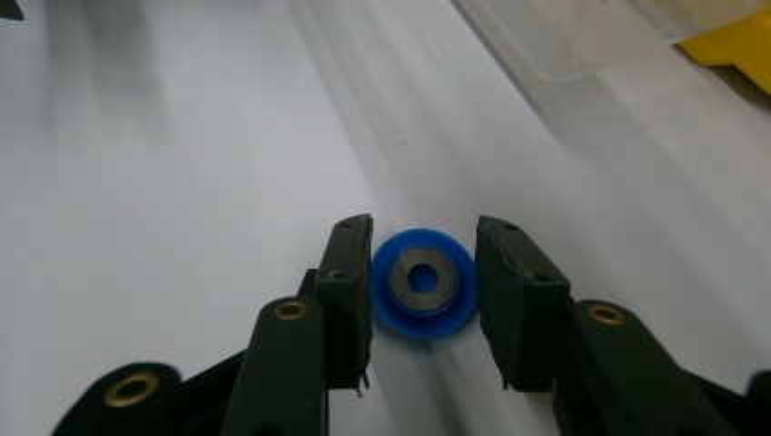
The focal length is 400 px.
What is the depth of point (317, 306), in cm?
6.8
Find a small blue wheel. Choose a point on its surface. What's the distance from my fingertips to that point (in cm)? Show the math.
Where the fingertips would meet: pixel (416, 240), depth ~ 11.2 cm
Small blue wheel: pixel (424, 278), depth ~ 8.8 cm
Ahead = object depth - fingertip depth = 8.8 - 11.2 = -2.4 cm
Right of the fingertips ~ 0.0 cm
Down from the fingertips ~ 0.7 cm
Straight-line distance = sqrt(ahead**2 + right**2 + down**2) = sqrt((-2.4)**2 + 0.0**2 + 0.7**2) = 2.5 cm
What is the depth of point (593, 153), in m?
0.130
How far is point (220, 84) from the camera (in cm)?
14.7
